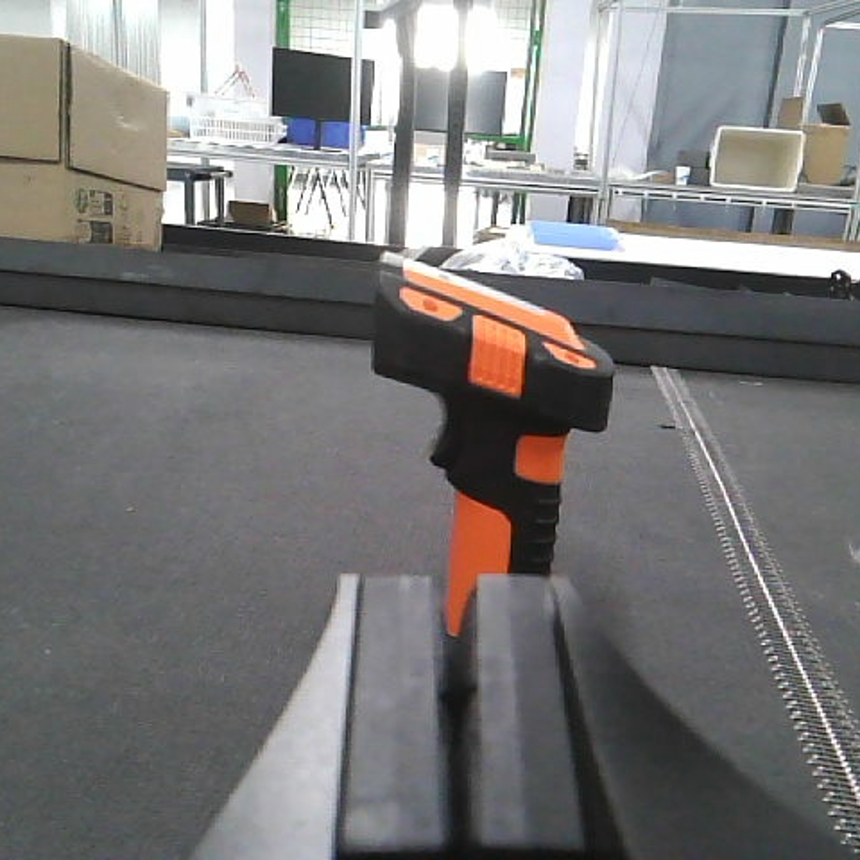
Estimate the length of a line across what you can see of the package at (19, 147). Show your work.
Physical span ≈ 21.5 cm
Endpoints: (13, 235), (28, 38)
Span in the image = √((28 − 13)² + (235 − 38)²) = 198 px
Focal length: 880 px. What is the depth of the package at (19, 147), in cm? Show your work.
Distance = focal length × physical span / span in the image = 880 × 21.5 / 198 = 95.6 cm
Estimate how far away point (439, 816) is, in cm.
7.4
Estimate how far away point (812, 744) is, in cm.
37.0
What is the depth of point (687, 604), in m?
0.474
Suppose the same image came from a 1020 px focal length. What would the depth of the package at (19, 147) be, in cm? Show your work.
Distance = focal length × physical span / span in the image = 1020 × 21.5 / 198 = 110.8 cm
